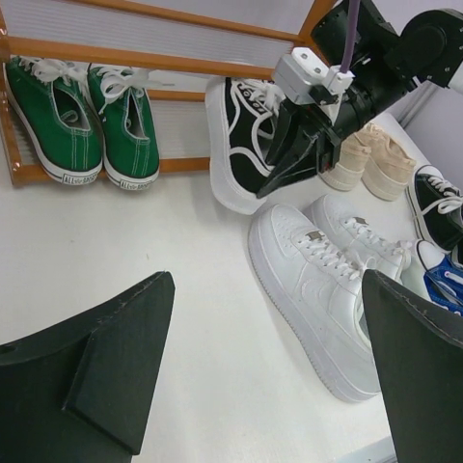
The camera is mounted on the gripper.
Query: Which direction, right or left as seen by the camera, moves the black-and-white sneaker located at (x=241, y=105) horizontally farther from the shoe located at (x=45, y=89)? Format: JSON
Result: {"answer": "right"}
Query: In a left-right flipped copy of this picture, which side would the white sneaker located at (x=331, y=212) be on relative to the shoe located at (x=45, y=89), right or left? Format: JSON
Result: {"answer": "left"}
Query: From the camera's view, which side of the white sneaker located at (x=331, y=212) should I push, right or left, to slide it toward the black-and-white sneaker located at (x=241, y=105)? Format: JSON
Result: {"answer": "right"}
